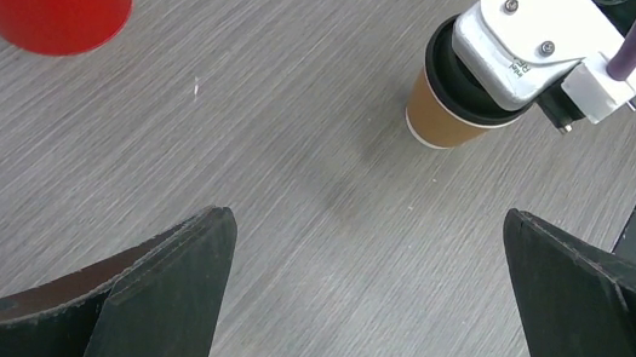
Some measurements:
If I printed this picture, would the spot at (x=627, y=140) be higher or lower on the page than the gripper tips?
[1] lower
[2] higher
2
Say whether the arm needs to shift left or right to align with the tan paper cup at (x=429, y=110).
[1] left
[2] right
2
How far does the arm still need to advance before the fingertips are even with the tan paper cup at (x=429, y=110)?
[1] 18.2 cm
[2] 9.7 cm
1
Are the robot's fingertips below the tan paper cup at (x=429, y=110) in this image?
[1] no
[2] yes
2
